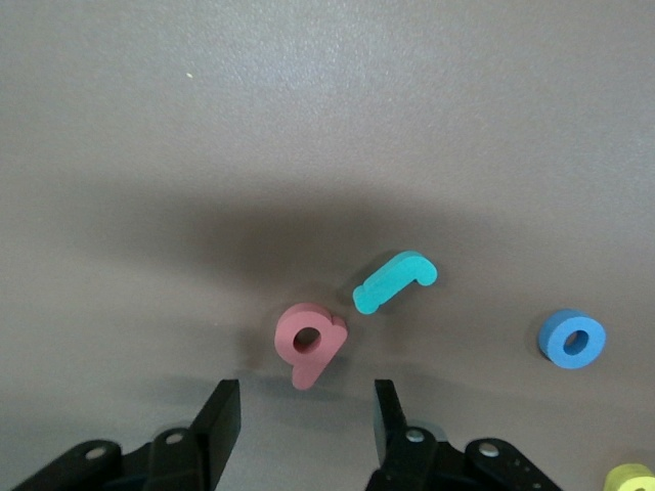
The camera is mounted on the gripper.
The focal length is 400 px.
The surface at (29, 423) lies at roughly 16.3 cm from the camera.
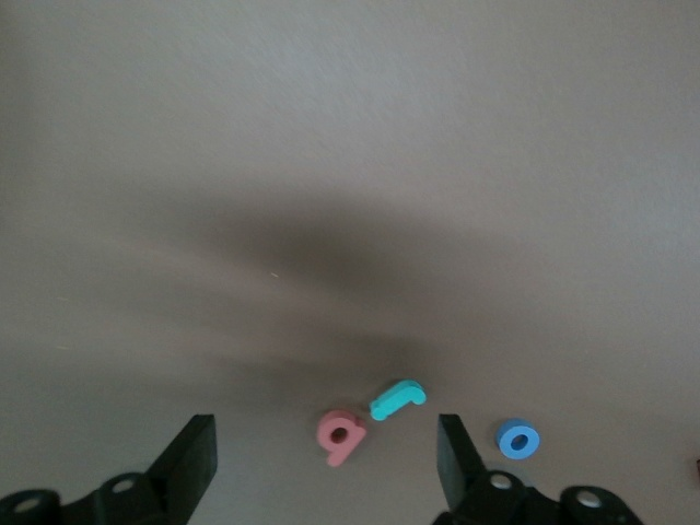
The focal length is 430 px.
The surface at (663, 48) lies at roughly 20.9 cm from the camera.
